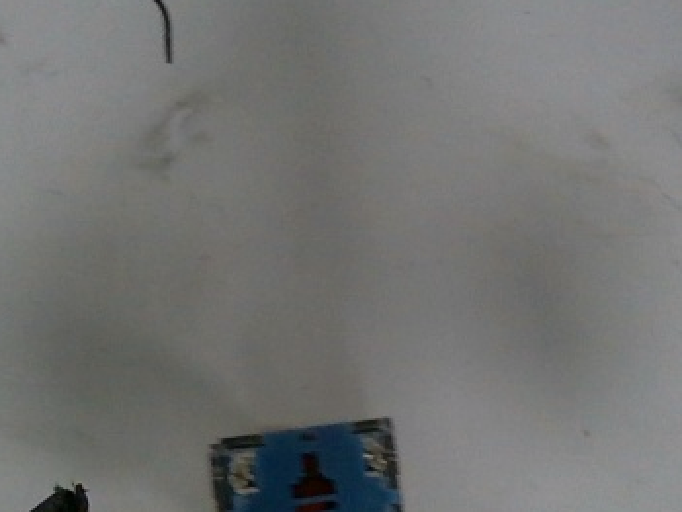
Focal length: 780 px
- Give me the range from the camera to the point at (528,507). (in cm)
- About 21.2 cm.
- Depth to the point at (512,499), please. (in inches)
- About 8.4 in.
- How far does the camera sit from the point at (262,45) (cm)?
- About 24.8 cm.
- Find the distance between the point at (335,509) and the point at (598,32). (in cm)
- About 19.4 cm.
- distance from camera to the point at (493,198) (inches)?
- About 9.5 in.
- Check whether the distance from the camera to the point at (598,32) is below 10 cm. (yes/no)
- No.
